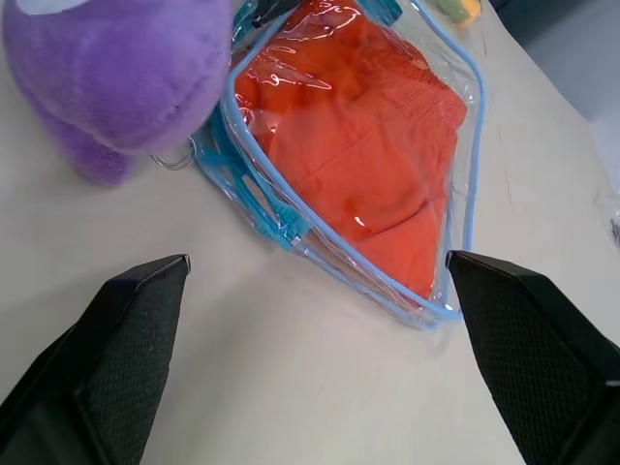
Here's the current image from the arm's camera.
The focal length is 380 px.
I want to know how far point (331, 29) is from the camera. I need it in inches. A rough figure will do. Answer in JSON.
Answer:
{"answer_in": 9}
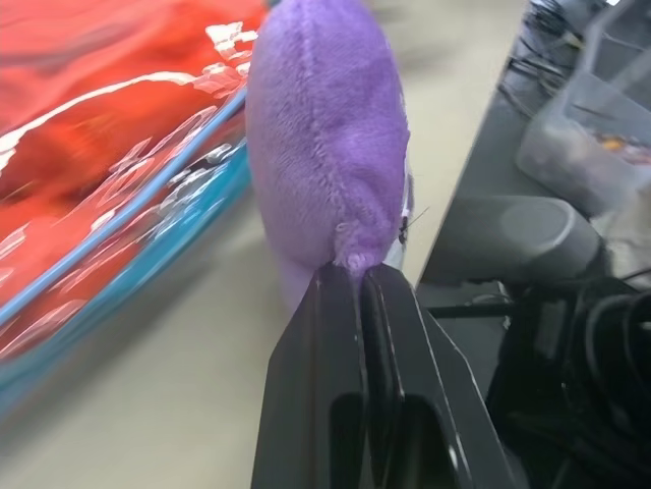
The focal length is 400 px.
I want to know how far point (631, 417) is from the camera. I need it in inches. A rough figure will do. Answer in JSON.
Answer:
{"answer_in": 9}
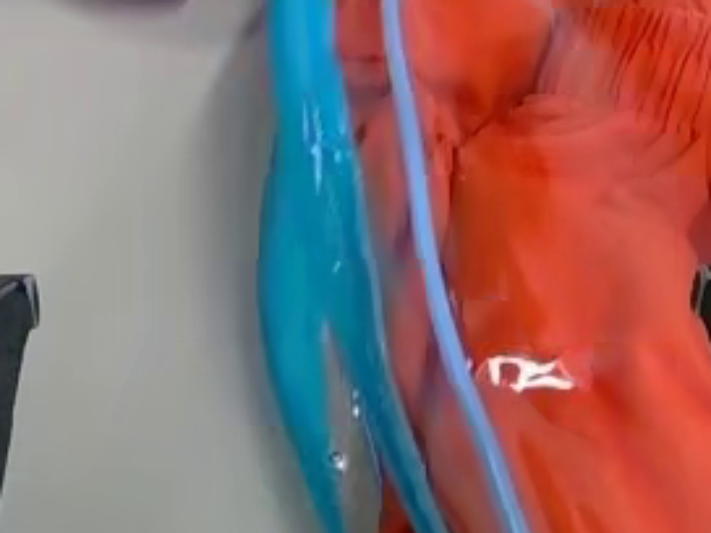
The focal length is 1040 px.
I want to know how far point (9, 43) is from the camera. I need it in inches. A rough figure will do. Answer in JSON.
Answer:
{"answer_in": 10}
